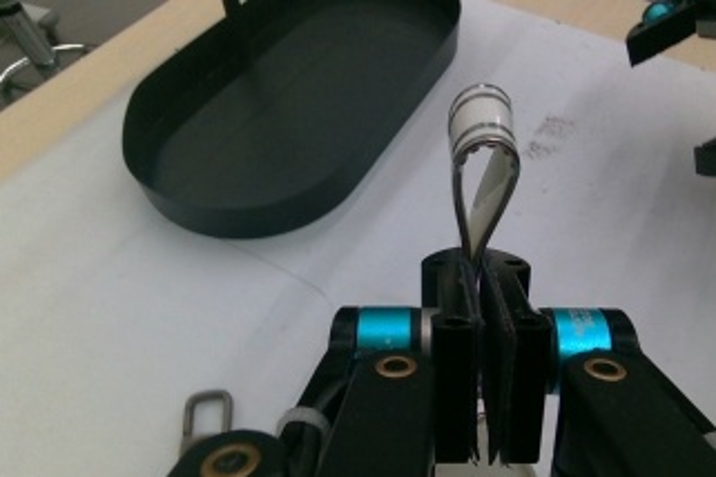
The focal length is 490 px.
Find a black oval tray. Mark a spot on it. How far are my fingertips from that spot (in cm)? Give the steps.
Where the fingertips would meet: at (465, 299), depth ≈ 11.4 cm
Black oval tray: at (288, 123), depth ≈ 33.8 cm
Ahead = object depth - fingertip depth = 33.8 - 11.4 = 22.4 cm
Right of the fingertips ≈ -10.4 cm
Down from the fingertips ≈ -10.8 cm
Distance = √(ahead² + right² + down²) = √(22.4² + (-10.4)² + (-10.8)²) = 27.0 cm
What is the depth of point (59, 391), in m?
0.234
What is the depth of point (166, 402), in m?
0.234
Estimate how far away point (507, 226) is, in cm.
30.2
